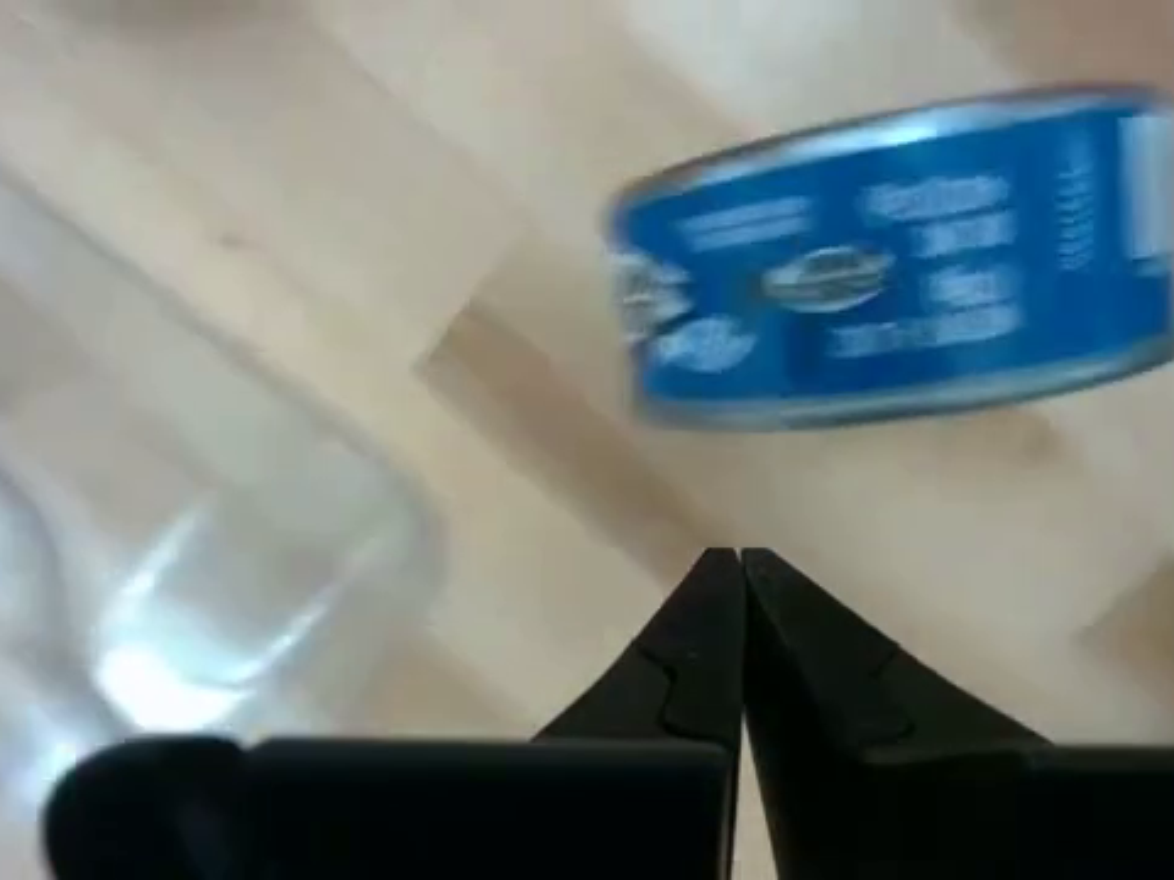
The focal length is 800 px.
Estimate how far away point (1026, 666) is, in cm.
19.0
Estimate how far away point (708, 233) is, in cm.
9.7
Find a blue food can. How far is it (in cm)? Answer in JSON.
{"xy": [898, 265], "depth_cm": 8.9}
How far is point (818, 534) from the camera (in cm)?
18.5
